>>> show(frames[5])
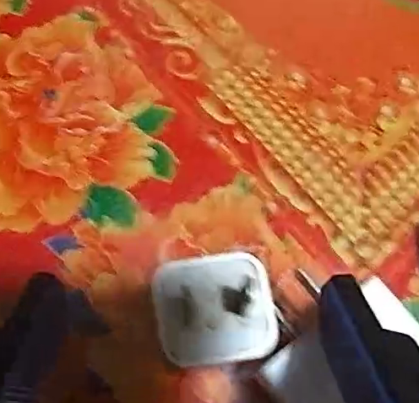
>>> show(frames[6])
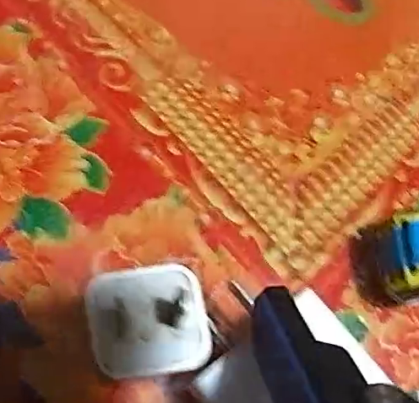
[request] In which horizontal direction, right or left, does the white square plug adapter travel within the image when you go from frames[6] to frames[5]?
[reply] right
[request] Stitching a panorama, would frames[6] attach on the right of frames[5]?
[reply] yes
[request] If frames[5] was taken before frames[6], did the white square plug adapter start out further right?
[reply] yes
